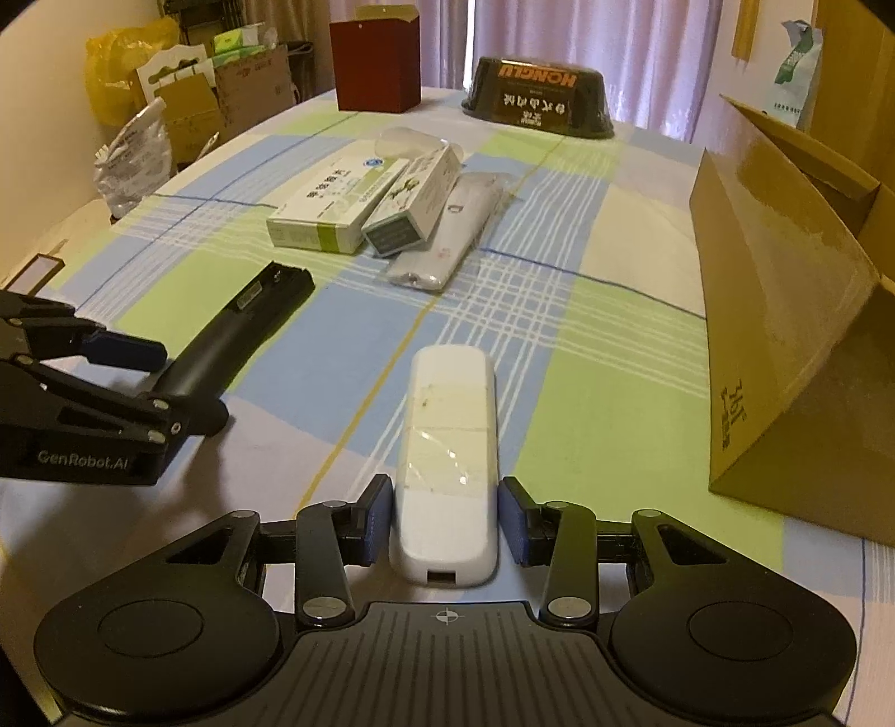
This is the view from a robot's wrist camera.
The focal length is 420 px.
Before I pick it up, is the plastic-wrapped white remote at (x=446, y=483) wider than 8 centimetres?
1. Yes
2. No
2.
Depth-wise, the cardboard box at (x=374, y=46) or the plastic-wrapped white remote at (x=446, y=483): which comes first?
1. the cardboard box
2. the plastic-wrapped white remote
2.
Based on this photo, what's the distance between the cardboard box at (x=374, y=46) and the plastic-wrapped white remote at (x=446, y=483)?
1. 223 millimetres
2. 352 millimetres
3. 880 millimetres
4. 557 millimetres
4.
